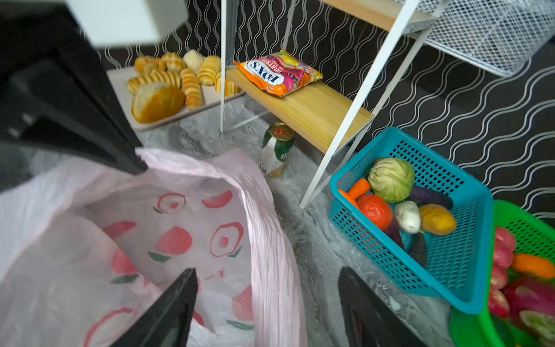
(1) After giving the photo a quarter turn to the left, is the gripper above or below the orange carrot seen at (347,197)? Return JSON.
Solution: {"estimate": "below"}
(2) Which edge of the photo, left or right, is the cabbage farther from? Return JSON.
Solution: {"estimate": "left"}
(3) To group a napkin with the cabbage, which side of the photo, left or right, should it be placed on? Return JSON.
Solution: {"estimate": "right"}
